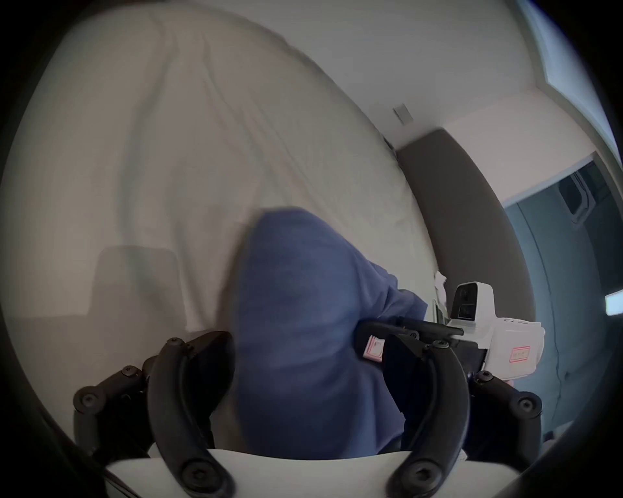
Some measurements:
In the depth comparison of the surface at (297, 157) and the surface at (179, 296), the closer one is the surface at (179, 296).
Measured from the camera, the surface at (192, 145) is 102 mm away.
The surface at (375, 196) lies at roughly 356 mm from the camera.
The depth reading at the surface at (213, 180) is 108 mm.
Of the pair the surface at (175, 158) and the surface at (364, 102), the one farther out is the surface at (364, 102).
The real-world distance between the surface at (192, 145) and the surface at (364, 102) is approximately 1427 mm.
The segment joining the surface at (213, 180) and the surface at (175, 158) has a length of 32 mm.
